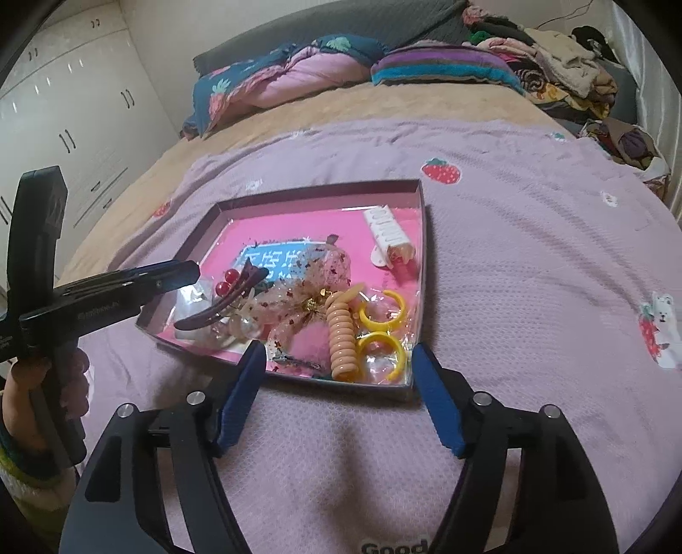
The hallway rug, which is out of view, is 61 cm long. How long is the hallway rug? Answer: The hallway rug is 61 cm long.
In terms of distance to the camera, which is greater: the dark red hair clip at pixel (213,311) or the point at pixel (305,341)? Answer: the dark red hair clip
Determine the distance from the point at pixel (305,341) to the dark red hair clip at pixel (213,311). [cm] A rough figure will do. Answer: approximately 10 cm
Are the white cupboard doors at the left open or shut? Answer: The white cupboard doors are shut.
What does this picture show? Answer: A shallow box of hair accessories and other small items sits on a bed with a lilac blanket, with black gripper jaws in front and a hand holding a black device at the left.
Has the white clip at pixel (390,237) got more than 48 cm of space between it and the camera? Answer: no
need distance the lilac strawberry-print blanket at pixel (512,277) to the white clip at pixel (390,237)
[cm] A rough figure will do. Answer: approximately 12 cm
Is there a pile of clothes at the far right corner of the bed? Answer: Yes, clothes are piled up there.
